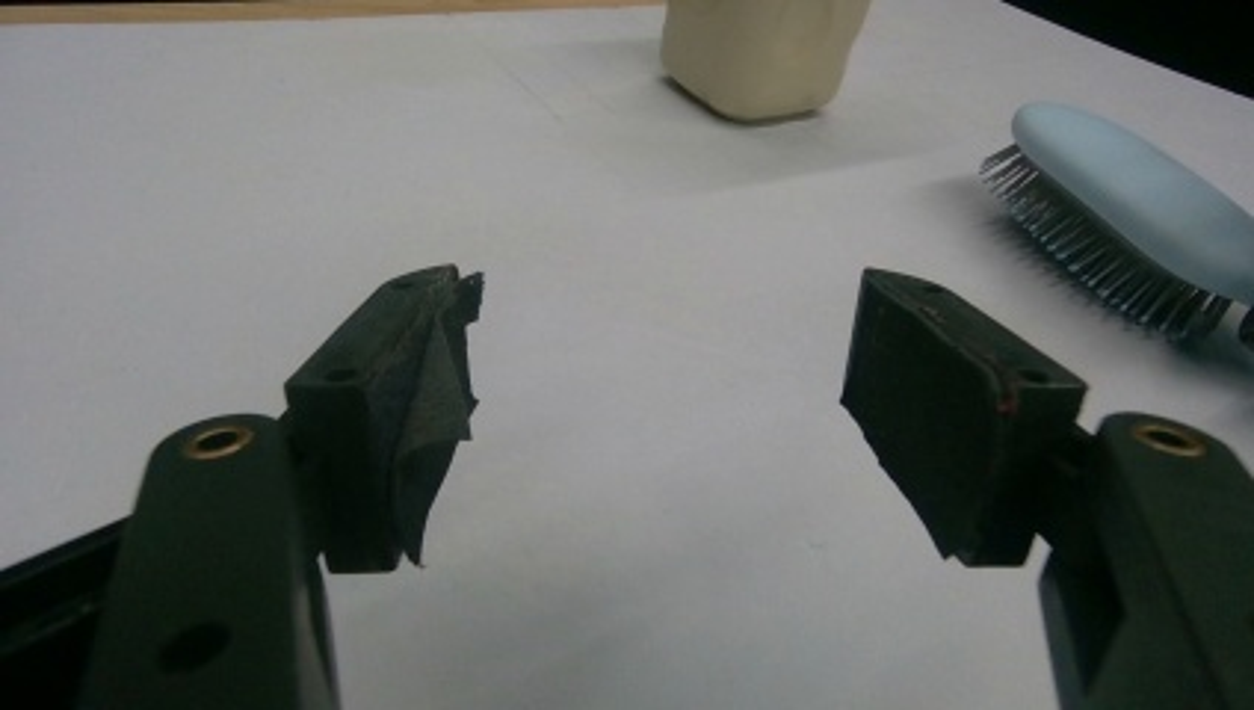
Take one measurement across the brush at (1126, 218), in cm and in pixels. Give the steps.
Physical size ≈ 6.0 cm
Opposite edges: (1081, 282), (1170, 157)
Size in the image = √((1170 - 1081)² + (282 - 157)²) = 153 px
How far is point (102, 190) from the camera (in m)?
0.22
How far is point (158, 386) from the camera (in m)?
0.16
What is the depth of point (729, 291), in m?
0.22
